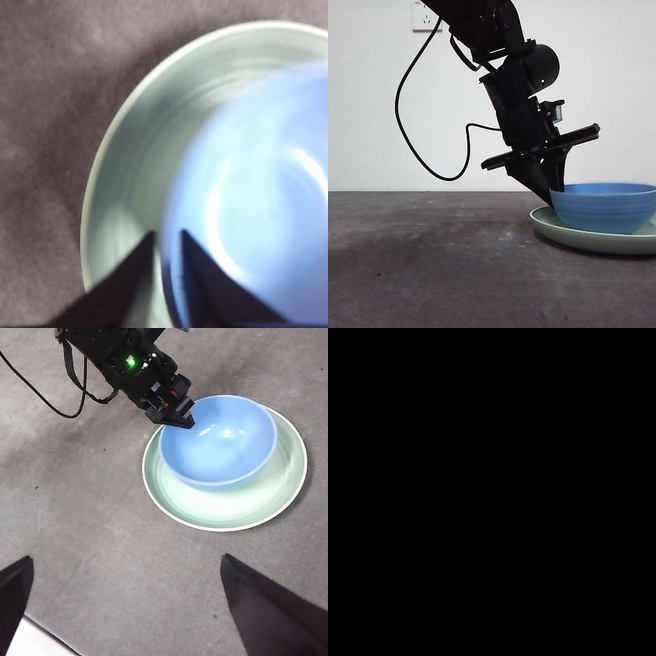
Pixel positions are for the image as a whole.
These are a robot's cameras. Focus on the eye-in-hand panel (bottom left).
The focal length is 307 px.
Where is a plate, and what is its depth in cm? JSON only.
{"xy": [231, 508], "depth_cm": 38.0}
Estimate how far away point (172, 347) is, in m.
0.56
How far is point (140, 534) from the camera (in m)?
0.40
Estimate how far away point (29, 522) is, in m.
0.45
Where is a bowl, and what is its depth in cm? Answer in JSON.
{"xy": [217, 438], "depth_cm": 43.2}
